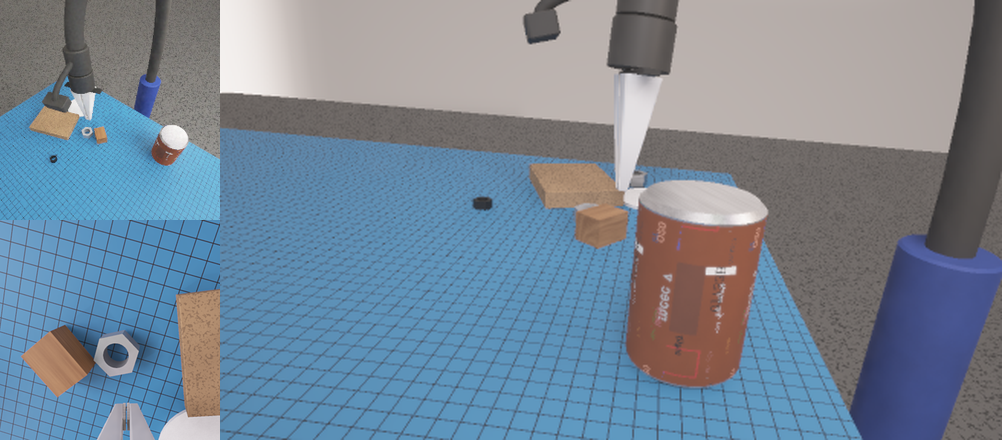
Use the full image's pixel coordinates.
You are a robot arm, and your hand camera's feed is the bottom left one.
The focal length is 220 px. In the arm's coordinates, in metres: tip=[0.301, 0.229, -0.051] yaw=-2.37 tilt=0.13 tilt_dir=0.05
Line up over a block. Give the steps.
Block: pixel (59, 360)
Going straight down, the gripper lands at: (130, 387)
Error right in the image ~ -0.051 m
Error up in the image ~ 0.034 m
Image right, in the arm's axes = (cos(yaw), sin(yaw)) = (cos(-2.37), sin(-2.37)) = (-0.717, -0.697)
Image up, in the arm's axes = (-sin(yaw), cos(yaw)) = (0.697, -0.717)
Move = error right * image right + error up * image up = -0.051 * (-0.717, -0.697) + 0.034 * (0.697, -0.717) = (0.060, 0.011) m
Goal = tip + move = (0.301, 0.229) + (0.060, 0.011) = (0.361, 0.240) m
Length of the move = sqrt(0.060**2 + 0.011**2) = 0.061 m
Lined up before the move (within 0.02 m)? 0.061 >= 0.02, so no
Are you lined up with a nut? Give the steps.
Nut: pixel (111, 363)
Going straight down, the gripper lands at: (130, 387)
Error right in the image ~ -0.014 m
Error up in the image ~ 0.025 m
Image right, in the arm's axes = (cos(yaw), sin(yaw)) = (cos(-2.37), sin(-2.37)) = (-0.717, -0.697)
Image up, in the arm's axes = (-sin(yaw), cos(yaw)) = (0.697, -0.717)
Move = error right * image right + error up * image up = -0.014 * (-0.717, -0.697) + 0.025 * (0.697, -0.717) = (0.027, -0.008) m
Goal = tip + move = (0.301, 0.229) + (0.027, -0.008) = (0.328, 0.221) m
Length of the move = sqrt(0.027**2 + (-0.008)**2) = 0.028 m
Lined up (within 0.02 m)? 0.028 >= 0.02, so no
